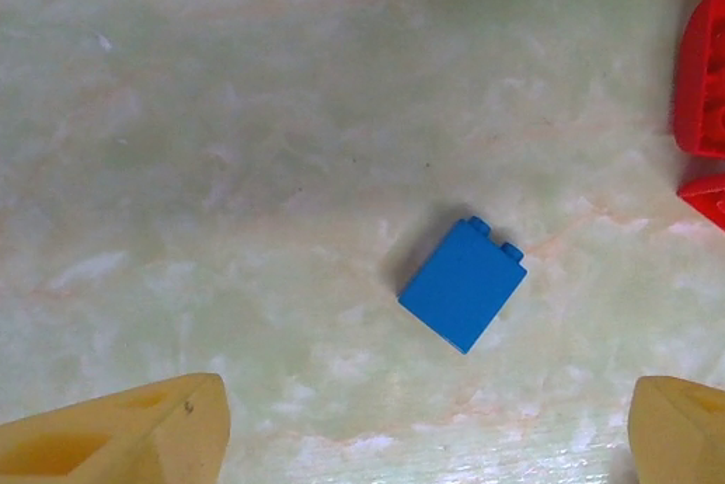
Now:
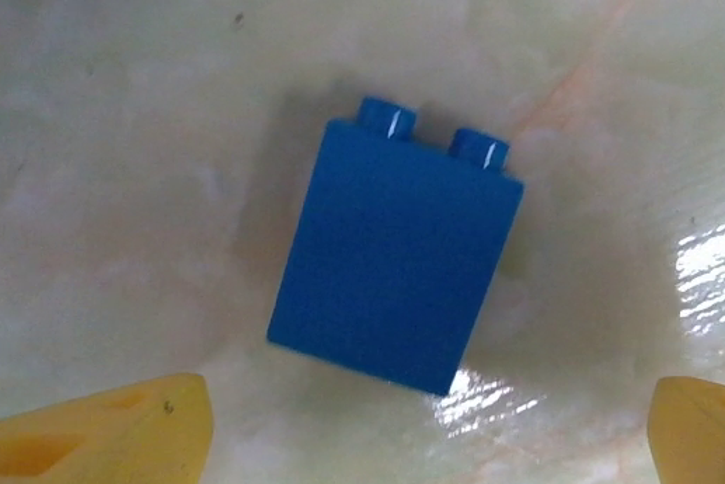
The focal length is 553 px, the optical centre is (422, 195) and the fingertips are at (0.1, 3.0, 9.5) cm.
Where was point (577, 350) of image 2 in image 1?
[520, 365]
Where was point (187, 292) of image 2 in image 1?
[350, 273]
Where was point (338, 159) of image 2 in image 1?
[459, 234]
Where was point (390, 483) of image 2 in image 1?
[406, 410]
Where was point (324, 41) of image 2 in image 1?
[459, 189]
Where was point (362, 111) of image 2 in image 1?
[471, 219]
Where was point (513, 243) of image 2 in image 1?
[508, 302]
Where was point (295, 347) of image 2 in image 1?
[410, 308]
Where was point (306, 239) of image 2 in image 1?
[432, 262]
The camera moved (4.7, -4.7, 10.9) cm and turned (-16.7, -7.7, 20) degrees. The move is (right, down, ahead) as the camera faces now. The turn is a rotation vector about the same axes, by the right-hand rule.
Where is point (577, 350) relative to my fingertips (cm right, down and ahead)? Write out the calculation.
Match in image 1: (520, 365)
Lens distortion: small
Without the rotation = (520, 365) rotated by (16.7, 7.7, -20) degrees = (618, 149)
Parallax in y = 149 - 350 = -201 px
Pixels from centre = 149 - 195 = -46 px
Depth = (focal length × move down - pixels from centre × move ahead) / parallax = (553 × (-4.7) - (-46) × 10.9) / (-201) = (-2599.1 - (-501.4)) / (-201) = -2097.7 / (-201) = 10.4 cm
Right of the camera = (x - centre x) × depth / focal length = (577 - 422) × 10.4 / 553 = 2.9 cm
Down from the camera = (y - centre y) × depth / focal length = (350 - 195) × 10.4 / 553 = 2.9 cm
From the fingertips = (right, down, depth) - fingertips = (2.9, 2.9, 10.4) - (0.1, 3.0, 9.5) = (2.8, -0.1, 0.9) cm
Is that point where the fingertips would close? maybe
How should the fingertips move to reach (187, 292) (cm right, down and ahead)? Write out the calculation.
Match in image 1: (350, 273)
Lens distortion: small
Without the rotation = (350, 273) rotated by (16.7, 7.7, -20) degrees = (427, 121)
Parallax in x = 427 - 187 = 240 px
Pixels from centre = 427 - 422 = 5 px
Depth = (focal length × move right - pixels from centre × move ahead) / parallax = (553 × 4.7 - 5 × 10.9) / 240 = (2599.1 - 54.5) / 240 = 2544.6 / 240 = 10.6 cm
Right of the camera = (x - centre x) × depth / focal length = (187 - 422) × 10.6 / 553 = -4.5 cm
Down from the camera = (y - centre y) × depth / focal length = (292 - 195) × 10.6 / 553 = 1.9 cm
From the fingertips = (right, down, depth) - fingertips = (-4.5, 1.9, 10.6) - (0.1, 3.0, 9.5) = (-4.6, -1.1, 1.1) cm
Is that point where the fingertips would close? maybe
